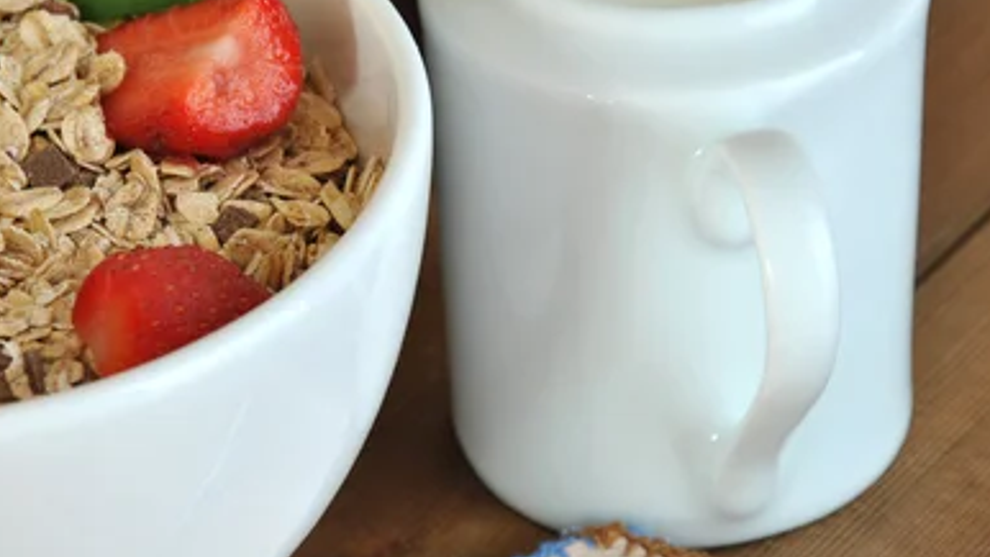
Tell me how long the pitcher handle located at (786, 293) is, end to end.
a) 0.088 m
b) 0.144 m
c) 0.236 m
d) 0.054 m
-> d
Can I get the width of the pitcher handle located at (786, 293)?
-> 0.011 m
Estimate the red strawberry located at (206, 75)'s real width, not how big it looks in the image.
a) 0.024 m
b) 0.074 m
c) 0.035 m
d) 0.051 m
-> a
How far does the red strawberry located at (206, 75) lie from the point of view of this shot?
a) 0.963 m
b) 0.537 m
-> b
